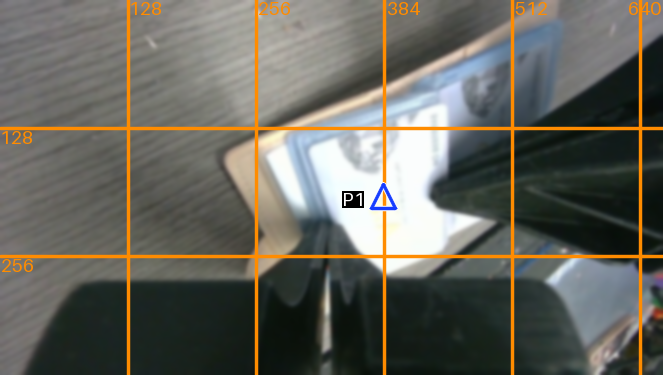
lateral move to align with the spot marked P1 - 1.0 inches right
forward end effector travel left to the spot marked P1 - 0.4 inches
